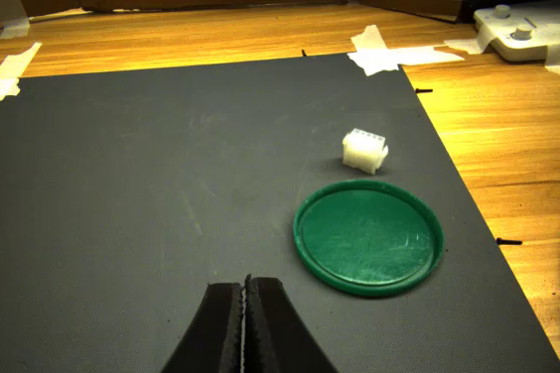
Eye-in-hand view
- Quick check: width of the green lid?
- about 0.080 meters
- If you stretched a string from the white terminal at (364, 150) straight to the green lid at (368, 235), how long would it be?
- about 0.063 meters
